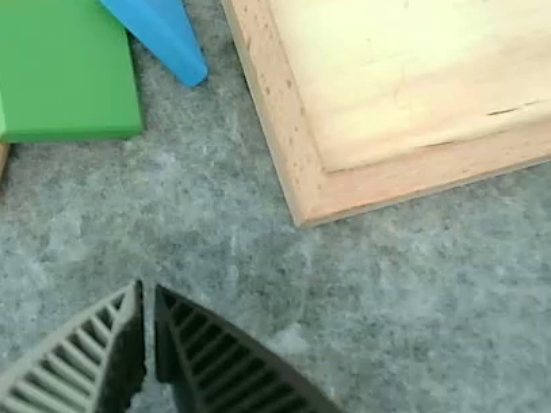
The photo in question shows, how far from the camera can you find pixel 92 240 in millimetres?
147

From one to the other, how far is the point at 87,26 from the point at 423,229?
0.101 meters

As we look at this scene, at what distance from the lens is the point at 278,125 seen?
0.157 metres

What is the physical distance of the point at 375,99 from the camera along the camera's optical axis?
16.9 centimetres

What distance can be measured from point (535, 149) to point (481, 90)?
0.021 metres

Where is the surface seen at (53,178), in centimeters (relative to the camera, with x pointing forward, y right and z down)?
(14.7, -5.5, -0.7)

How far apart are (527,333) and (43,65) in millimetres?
140

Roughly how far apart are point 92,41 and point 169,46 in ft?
0.063

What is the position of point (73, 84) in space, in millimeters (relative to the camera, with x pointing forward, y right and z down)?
(145, -49, -30)

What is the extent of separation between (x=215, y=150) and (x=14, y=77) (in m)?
0.052

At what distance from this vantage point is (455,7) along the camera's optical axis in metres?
0.181

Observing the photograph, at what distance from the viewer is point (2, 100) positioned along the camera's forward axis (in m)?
0.137

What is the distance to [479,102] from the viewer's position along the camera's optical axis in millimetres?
176

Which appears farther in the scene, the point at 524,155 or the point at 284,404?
the point at 524,155

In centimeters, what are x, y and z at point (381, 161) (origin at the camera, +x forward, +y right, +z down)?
(16.4, 2.7, -1.2)

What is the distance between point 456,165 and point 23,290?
114 millimetres

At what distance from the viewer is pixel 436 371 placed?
6.38 inches

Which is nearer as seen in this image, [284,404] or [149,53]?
[284,404]

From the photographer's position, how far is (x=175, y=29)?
0.153 meters

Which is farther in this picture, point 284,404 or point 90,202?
point 90,202

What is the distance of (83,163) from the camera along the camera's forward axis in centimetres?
15.0
